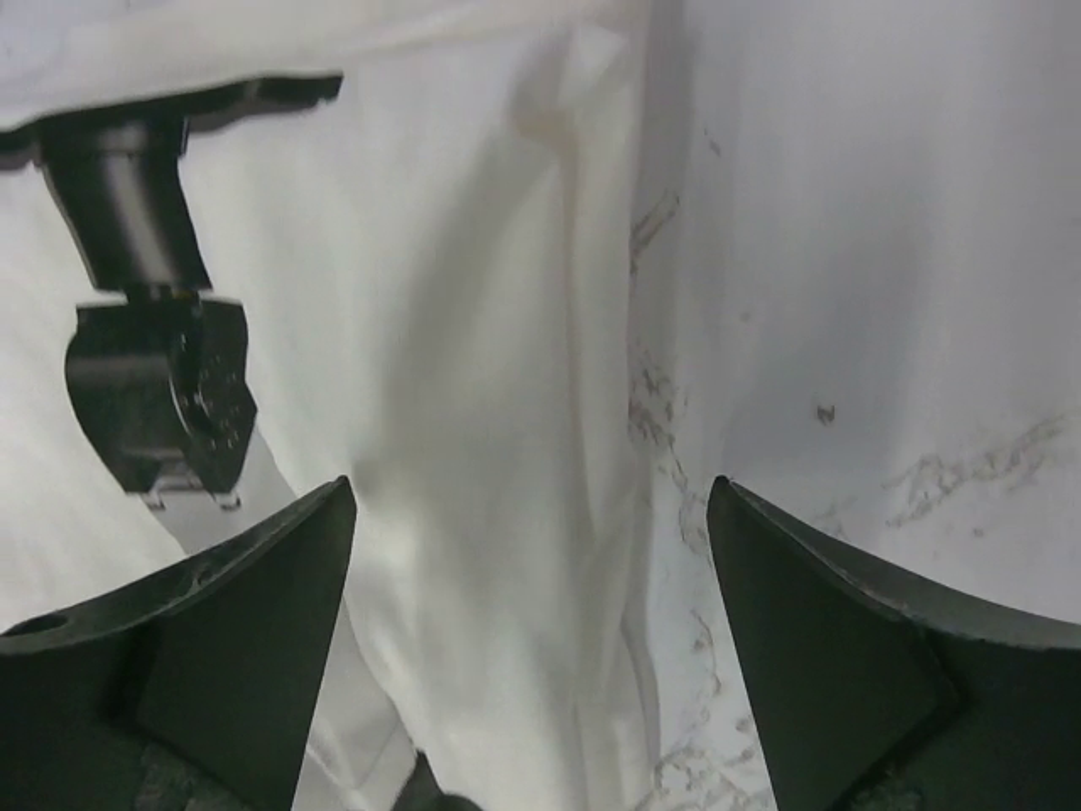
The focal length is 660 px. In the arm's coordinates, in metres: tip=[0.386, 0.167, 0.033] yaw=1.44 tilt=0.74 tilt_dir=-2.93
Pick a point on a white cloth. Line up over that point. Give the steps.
White cloth: at (418, 235)
Spot straight below the gripper: (546, 481)
Offset right in the picture ≈ -0.027 m
Offset up in the picture ≈ 0.059 m
Picture right, in the arm's axes = (cos(yaw), sin(yaw)) = (cos(1.44), sin(1.44)) = (0.130, 0.991)
Picture up, in the arm's axes = (-sin(yaw), cos(yaw)) = (-0.991, 0.130)
Move = offset right · picture right + offset up · picture up = -0.027 · (0.130, 0.991) + 0.059 · (-0.991, 0.130) = (-0.062, -0.019) m
Goal = tip + move = (0.386, 0.167) + (-0.062, -0.019) = (0.324, 0.148) m
Distance to move = √((-0.062)² + (-0.019)²) = 0.065 m
Lined up to begin with (within 0.02 m)? 0.065 ≥ 0.02, so no
